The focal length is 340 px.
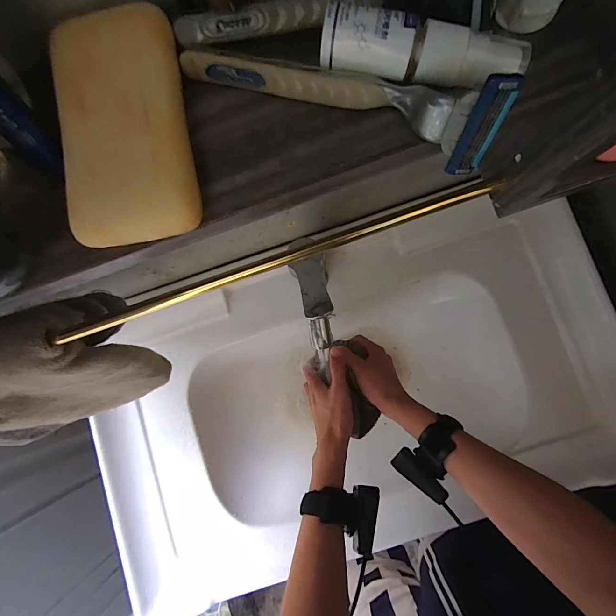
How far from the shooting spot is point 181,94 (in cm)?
14.4

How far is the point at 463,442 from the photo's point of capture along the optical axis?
0.378 metres

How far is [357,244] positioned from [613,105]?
0.425m

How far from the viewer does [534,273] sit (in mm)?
541

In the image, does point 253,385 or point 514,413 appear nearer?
point 514,413

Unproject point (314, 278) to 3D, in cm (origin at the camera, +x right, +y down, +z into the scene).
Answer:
(0.7, -3.3, 37.1)

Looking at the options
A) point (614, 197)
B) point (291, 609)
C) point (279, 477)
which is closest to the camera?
point (291, 609)

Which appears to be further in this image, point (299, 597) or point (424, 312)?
point (424, 312)

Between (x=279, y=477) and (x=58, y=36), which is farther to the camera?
(x=279, y=477)

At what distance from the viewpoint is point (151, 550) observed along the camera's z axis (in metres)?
0.539

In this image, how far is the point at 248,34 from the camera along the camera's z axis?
0.475 ft

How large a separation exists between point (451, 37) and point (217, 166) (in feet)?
0.338

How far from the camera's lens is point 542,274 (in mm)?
534

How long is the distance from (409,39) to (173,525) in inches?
26.28

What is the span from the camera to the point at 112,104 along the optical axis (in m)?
0.131

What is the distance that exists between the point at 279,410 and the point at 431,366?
0.295m

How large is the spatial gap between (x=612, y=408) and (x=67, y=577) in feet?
3.232

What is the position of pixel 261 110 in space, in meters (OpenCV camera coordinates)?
(-0.020, -0.086, 0.149)

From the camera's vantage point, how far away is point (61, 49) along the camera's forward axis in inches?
5.39

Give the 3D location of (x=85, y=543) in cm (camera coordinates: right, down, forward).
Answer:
(-45.3, 48.1, 71.3)

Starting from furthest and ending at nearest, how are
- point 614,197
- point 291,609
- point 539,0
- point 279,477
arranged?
point 279,477 > point 614,197 > point 291,609 > point 539,0

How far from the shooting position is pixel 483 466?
14.12 inches

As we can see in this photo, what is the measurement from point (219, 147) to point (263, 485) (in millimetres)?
591
